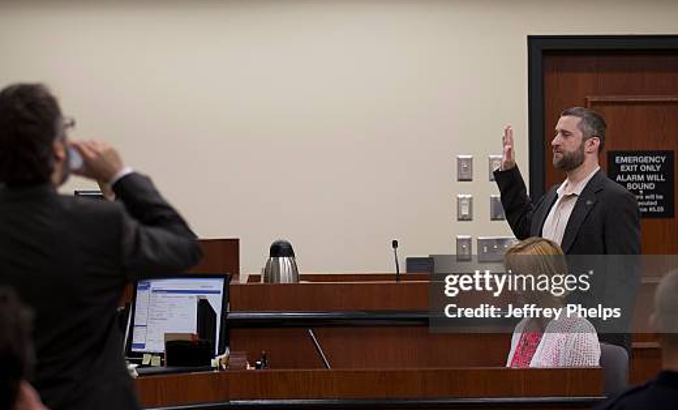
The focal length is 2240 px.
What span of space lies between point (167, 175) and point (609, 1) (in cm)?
253

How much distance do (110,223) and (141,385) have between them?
2302 millimetres

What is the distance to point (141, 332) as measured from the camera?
7.56 metres

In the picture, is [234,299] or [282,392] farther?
[234,299]

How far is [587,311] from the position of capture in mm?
8117

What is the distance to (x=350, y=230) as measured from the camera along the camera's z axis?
39.1 feet

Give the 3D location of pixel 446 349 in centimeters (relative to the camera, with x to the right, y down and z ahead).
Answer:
(39, 52, 803)

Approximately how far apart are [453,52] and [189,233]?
25.6ft

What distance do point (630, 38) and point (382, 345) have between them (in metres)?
4.46

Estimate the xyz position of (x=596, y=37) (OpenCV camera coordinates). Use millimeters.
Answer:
(1372, -893, 11954)

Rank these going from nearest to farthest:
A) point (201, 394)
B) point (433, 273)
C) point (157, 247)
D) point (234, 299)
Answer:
point (157, 247) → point (201, 394) → point (234, 299) → point (433, 273)

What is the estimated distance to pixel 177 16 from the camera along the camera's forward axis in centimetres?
1189

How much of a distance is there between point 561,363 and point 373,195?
5.24 m

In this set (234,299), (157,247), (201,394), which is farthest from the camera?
(234,299)

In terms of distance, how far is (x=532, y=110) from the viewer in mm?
11924

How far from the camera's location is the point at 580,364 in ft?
22.0

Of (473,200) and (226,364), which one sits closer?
(226,364)

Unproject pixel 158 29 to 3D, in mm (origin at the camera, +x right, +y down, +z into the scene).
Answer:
(-956, -928, 11895)

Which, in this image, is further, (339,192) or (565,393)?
(339,192)

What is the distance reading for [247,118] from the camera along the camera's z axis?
1190cm

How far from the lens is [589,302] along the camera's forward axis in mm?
8210

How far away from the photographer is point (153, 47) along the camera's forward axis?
11894 millimetres

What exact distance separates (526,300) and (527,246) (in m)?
0.17
